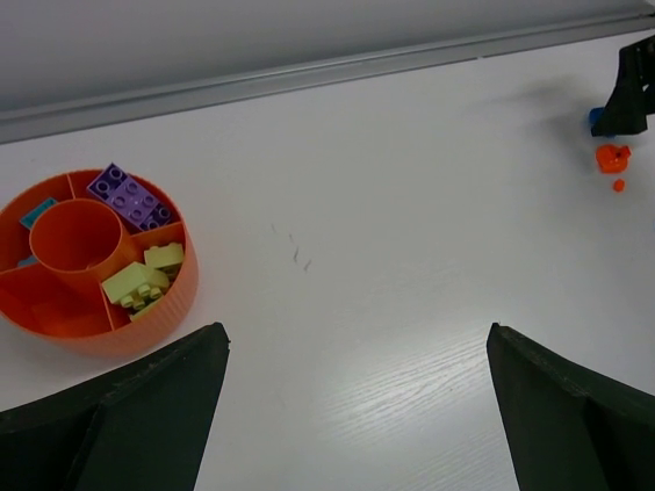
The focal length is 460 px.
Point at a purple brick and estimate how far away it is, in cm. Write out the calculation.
Location: (131, 196)
Edges: (120, 215), (143, 186)
Apparent size = √((143 - 120)² + (215 - 186)²) = 37 px
Real size ≈ 3.1 cm
Depth = focal length × real size / apparent size = 460 × 3.1 / 37 = 38.5 cm
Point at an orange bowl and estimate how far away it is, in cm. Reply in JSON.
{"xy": [70, 319], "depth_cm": 39.8}
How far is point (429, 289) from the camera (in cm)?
50.9
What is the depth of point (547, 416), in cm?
9.9
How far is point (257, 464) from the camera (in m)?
0.41
